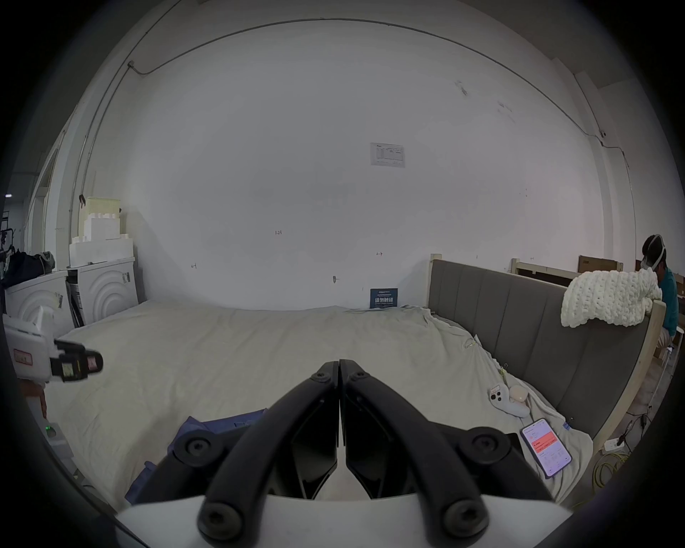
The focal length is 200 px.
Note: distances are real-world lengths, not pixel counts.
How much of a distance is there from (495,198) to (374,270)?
1.127m

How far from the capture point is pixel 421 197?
1184mm

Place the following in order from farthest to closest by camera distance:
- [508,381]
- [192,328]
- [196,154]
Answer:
[196,154] > [192,328] > [508,381]

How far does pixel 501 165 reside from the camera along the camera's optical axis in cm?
115.7

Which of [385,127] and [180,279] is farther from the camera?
[180,279]

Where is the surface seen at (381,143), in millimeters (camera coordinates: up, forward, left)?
(839, 1117, -247)

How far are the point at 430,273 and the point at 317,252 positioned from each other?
2.299 feet

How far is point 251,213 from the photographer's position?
114.0 centimetres

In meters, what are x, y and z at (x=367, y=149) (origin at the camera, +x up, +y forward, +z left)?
(0.787, 1.119, -0.155)

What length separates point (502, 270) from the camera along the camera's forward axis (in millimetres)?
1290

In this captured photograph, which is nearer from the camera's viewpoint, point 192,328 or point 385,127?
point 192,328

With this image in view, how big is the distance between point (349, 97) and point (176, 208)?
145.1 centimetres

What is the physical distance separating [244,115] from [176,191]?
2.400 feet

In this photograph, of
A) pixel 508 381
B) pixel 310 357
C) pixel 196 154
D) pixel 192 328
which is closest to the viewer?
pixel 508 381

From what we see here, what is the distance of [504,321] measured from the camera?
1.711 ft

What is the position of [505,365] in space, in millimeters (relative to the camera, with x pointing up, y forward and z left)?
(-291, 472, -521)

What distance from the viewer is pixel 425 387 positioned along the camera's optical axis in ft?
1.568

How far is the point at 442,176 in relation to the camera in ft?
3.828

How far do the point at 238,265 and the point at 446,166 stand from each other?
1.544m

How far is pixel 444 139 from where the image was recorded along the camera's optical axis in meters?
1.123

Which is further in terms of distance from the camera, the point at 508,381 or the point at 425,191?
the point at 425,191

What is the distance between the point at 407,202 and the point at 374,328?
2.629 feet

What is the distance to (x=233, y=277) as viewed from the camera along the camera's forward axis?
3.906ft
